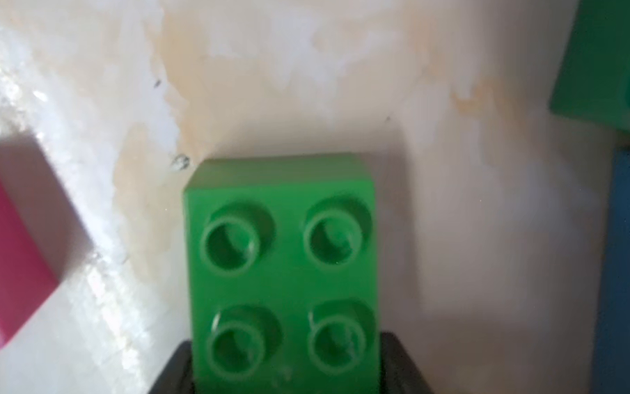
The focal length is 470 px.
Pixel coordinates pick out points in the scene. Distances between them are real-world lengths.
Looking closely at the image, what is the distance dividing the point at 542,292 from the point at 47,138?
106 millimetres

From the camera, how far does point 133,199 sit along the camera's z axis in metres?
0.095

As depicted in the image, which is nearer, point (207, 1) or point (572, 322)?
point (207, 1)

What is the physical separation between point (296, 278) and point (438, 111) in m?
0.043

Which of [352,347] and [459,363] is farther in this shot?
[459,363]

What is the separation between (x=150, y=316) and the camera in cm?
10.1

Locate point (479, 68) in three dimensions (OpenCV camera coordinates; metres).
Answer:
(0.033, -0.025, 0.094)

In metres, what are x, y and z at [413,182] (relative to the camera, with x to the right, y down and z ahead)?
(0.020, -0.004, 0.099)

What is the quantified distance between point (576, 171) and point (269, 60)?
6.7 centimetres

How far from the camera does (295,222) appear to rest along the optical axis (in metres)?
0.079

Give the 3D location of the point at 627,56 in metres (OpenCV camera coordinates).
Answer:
(0.052, -0.022, 0.079)

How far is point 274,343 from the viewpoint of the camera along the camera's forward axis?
0.084 meters

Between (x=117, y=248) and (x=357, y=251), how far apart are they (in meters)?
0.050

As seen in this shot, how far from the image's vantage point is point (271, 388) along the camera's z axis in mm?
86

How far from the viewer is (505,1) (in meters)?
0.091

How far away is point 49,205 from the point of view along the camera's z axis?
93 mm

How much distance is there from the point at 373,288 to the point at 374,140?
0.091 ft

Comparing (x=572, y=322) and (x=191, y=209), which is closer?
(x=191, y=209)

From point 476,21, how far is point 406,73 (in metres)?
0.017

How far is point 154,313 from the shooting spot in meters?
0.101

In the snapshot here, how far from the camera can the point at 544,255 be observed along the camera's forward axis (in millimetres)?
105
